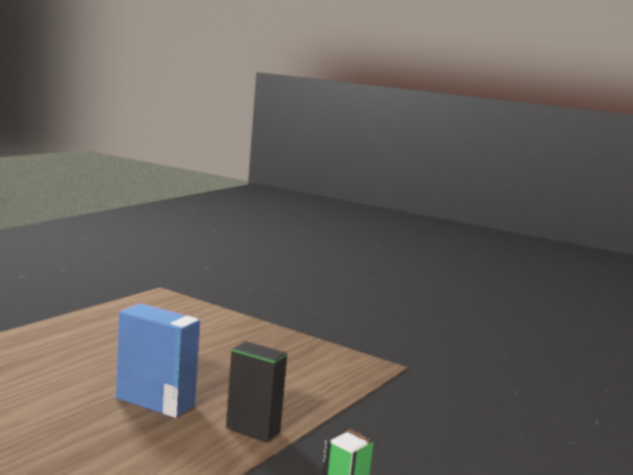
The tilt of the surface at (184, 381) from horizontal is 90 degrees.
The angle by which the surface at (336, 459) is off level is 90 degrees.
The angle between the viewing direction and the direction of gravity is 77 degrees.
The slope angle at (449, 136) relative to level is 90 degrees.
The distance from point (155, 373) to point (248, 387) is 6.1 cm.
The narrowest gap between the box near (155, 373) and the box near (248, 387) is 3.1 cm.
